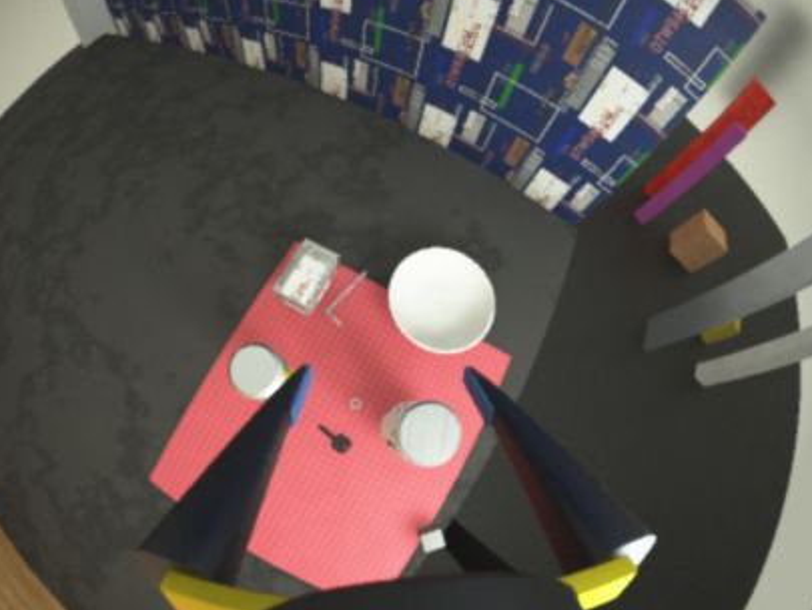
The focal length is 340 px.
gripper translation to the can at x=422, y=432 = Right: 3.9 centimeters; down: 11.7 centimeters; forward: 11.4 centimeters.
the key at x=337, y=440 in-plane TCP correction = Left: 5.0 centimeters; down: 19.1 centimeters.
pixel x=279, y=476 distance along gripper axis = 17.0 centimeters.
